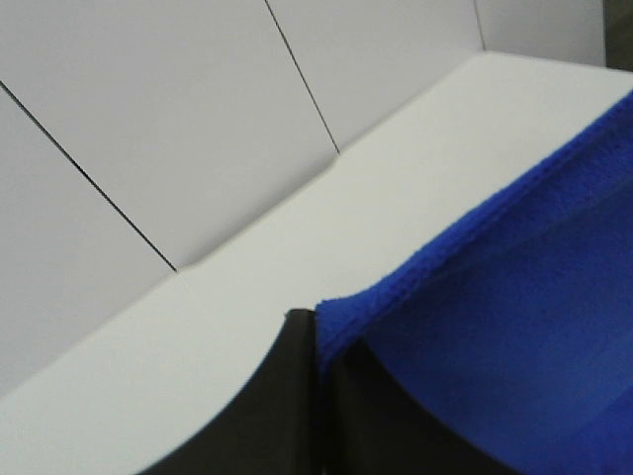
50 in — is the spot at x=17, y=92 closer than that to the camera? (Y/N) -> Y
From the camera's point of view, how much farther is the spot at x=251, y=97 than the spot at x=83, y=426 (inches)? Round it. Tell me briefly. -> Close to 5 in.
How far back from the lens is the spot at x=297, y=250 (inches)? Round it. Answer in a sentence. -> It's roughly 33 in from the lens.
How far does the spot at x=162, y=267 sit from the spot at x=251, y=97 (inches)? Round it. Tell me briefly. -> Just about 14 in.
